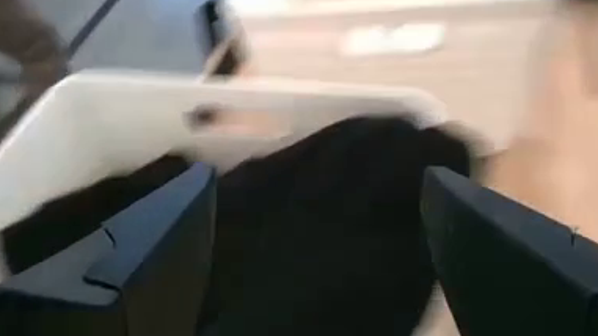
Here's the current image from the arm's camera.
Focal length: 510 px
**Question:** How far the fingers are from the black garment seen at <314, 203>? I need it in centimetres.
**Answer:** 22.4 centimetres

